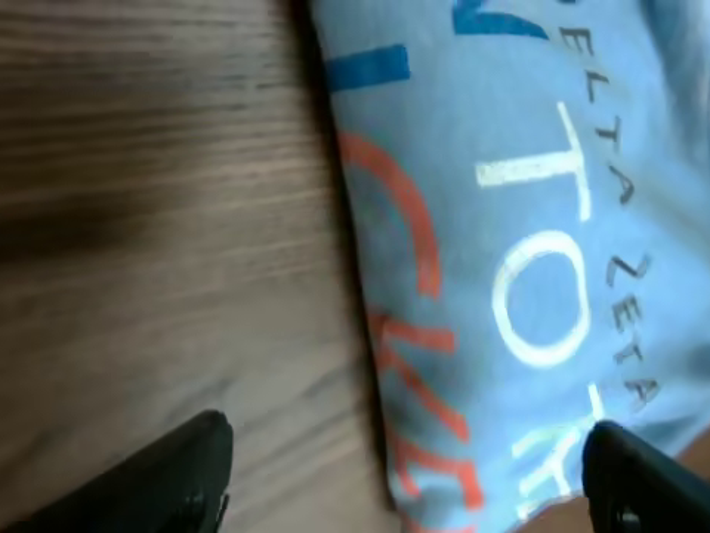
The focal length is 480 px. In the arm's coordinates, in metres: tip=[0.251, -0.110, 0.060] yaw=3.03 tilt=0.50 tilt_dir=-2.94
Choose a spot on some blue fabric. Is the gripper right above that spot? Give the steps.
Blue fabric: at (568, 131)
Going straight down, the gripper lands at: (307, 311)
Error right in the image ≈ 0.063 m
Error up in the image ≈ 0.057 m
Image right, in the arm's axes = (cos(yaw), sin(yaw)) = (cos(3.03), sin(3.03)) = (-0.994, 0.111)
Image up, in the arm's axes = (-sin(yaw), cos(yaw)) = (-0.111, -0.994)
Move = error right × image right + error up × image up = 0.063 × (-0.994, 0.111) + 0.057 × (-0.111, -0.994) = (-0.069, -0.050) m
New position = tip + move = (0.251, -0.110) + (-0.069, -0.050) = (0.182, -0.160) m
Length of the move = √((-0.069)² + (-0.050)²) = 0.085 m
Lined up (within 0.02 m)? 0.085 ≥ 0.02, so no
